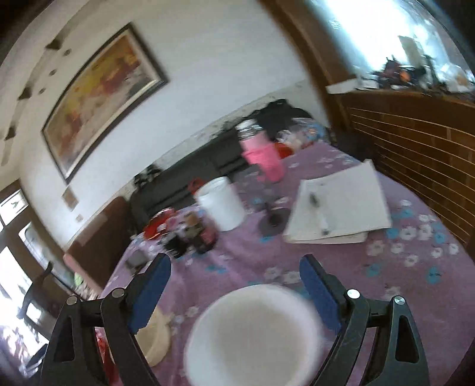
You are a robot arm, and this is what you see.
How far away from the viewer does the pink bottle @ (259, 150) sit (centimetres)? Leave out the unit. 45.9
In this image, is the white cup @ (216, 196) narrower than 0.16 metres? yep
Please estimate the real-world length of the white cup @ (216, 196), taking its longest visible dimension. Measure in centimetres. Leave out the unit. 12.9
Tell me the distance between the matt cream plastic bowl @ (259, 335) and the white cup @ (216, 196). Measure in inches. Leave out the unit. 11.4
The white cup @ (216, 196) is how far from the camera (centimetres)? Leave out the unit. 39.8
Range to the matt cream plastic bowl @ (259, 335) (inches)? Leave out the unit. 7.4
